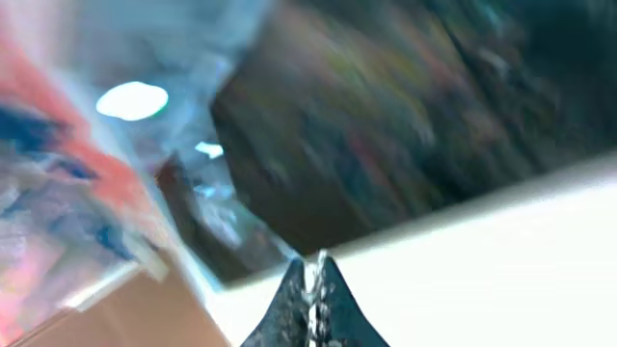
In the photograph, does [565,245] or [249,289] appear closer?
[565,245]

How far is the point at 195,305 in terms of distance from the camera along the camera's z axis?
39.64 inches

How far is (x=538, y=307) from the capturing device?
379 mm

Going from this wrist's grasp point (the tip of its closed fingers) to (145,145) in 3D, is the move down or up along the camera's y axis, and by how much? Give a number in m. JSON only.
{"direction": "up", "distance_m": 0.124}

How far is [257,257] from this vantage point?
2.645 feet

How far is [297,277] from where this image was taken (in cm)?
7.8

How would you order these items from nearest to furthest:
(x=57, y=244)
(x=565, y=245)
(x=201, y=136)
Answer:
(x=565, y=245), (x=201, y=136), (x=57, y=244)

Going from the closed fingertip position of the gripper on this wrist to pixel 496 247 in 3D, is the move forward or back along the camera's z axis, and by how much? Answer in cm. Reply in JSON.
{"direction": "forward", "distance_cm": 29.3}

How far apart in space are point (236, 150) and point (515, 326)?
0.631 m

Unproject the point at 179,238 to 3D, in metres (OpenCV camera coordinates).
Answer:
(-0.432, 0.228, 1.071)

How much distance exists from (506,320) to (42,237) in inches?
44.17

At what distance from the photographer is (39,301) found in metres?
0.829

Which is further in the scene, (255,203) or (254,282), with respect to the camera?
(254,282)

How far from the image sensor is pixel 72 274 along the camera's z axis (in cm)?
88.6

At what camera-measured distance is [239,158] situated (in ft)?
2.531

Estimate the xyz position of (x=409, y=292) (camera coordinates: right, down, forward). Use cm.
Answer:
(16.4, 19.1, 49.3)

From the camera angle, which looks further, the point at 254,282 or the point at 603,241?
the point at 254,282

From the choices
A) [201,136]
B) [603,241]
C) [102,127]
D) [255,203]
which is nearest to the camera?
[603,241]

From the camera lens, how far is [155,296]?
96.0cm

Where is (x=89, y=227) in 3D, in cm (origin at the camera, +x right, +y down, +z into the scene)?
(-66.5, 17.1, 95.3)

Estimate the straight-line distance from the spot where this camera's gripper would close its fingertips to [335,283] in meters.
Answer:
0.022

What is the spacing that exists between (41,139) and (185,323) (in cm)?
74.2

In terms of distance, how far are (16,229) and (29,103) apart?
0.408m

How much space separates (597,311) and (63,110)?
4.501ft

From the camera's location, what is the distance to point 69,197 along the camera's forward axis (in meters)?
0.963

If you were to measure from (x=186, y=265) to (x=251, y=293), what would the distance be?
34.1 cm

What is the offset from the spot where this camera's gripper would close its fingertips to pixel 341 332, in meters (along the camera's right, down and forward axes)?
(0.007, -0.006, -0.038)
